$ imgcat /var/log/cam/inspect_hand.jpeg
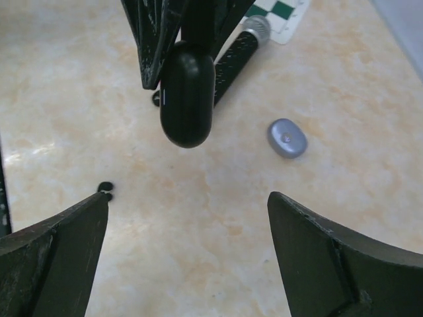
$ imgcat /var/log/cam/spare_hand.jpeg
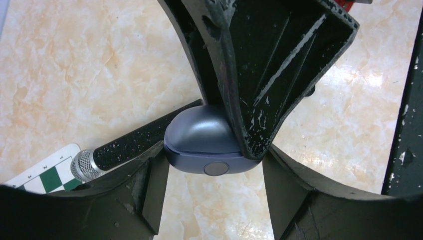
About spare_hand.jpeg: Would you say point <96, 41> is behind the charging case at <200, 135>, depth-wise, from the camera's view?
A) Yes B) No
A

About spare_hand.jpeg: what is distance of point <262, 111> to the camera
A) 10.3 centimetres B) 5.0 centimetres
A

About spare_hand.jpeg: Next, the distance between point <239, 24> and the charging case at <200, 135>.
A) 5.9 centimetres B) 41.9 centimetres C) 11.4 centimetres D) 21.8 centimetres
A

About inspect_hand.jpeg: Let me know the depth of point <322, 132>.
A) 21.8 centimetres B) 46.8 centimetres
B

